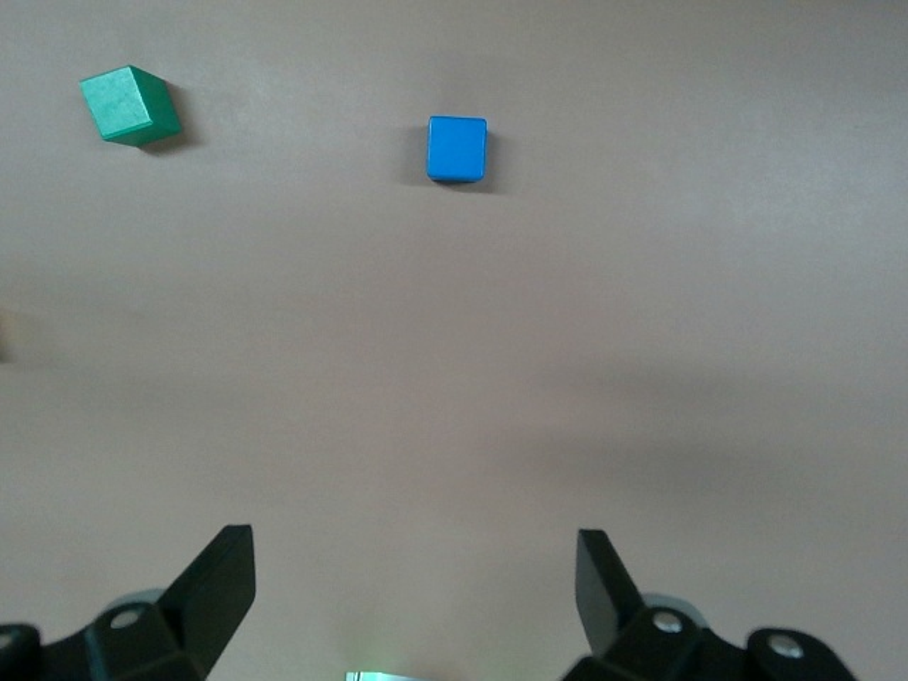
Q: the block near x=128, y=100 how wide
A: 0.066 m
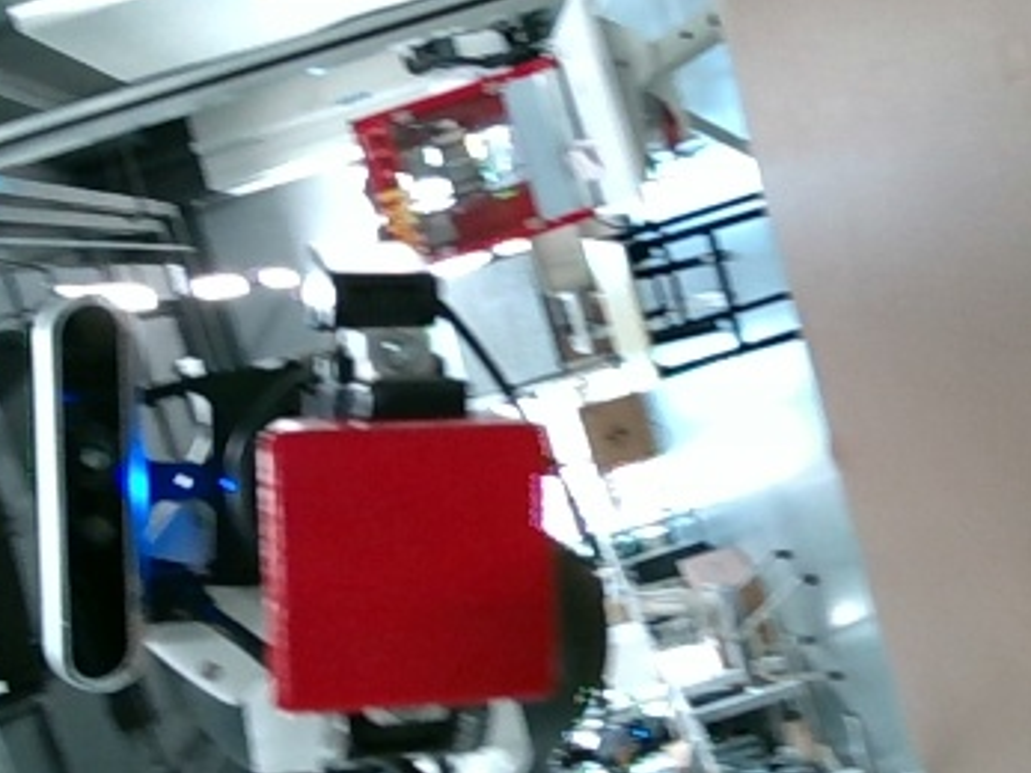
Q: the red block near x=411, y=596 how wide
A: 0.054 m
